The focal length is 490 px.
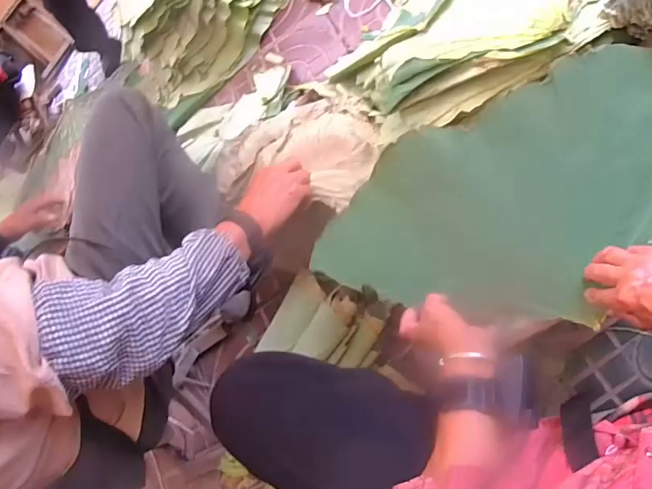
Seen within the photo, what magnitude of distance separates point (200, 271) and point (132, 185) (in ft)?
0.748

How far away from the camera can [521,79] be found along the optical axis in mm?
590

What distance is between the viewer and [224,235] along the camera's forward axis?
1.898ft

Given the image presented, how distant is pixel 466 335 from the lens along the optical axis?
1.547ft

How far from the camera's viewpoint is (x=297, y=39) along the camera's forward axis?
3.685ft

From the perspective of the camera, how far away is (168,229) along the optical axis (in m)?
0.754

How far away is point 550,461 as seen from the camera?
1.180ft

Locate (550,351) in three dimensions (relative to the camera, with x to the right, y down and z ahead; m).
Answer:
(0.325, 0.169, 0.667)

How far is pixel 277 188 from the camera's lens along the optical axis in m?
0.653

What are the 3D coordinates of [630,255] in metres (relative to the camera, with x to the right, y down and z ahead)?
(0.291, 0.018, 0.409)

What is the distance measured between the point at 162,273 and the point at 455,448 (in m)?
0.335

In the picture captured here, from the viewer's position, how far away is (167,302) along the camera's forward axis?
49.2 cm

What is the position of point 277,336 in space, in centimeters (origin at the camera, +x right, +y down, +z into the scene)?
(-8.5, 15.2, 80.9)

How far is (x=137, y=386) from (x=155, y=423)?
0.081m

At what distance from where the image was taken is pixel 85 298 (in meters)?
0.441

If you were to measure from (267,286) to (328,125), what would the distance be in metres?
0.326
